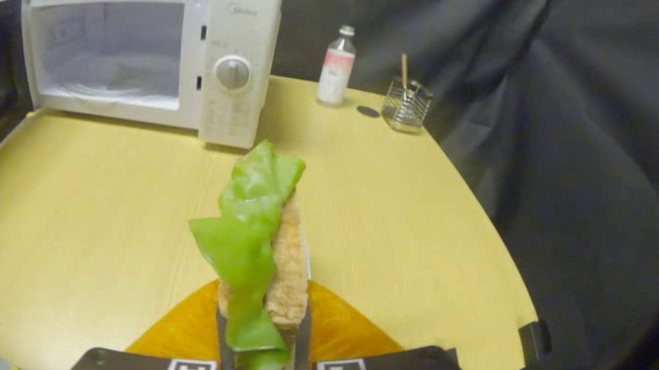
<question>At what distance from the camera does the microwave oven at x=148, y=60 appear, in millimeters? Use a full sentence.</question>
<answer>The camera is separated from the microwave oven at x=148, y=60 by 381 mm.</answer>
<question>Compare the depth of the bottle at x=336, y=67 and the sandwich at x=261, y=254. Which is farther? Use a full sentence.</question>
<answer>Of the bottle at x=336, y=67 and the sandwich at x=261, y=254, the one farther from the camera is the bottle.</answer>
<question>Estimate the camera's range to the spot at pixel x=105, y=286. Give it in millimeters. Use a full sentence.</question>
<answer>The z-distance from the camera to the spot at pixel x=105, y=286 is 193 mm.</answer>
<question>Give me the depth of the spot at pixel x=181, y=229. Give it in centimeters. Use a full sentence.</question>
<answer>The spot at pixel x=181, y=229 has a depth from the camera of 27.5 cm.</answer>
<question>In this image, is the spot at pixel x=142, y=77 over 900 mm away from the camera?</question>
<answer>No</answer>
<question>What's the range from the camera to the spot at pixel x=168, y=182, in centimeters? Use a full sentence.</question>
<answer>The spot at pixel x=168, y=182 is at a depth of 31.9 cm.</answer>
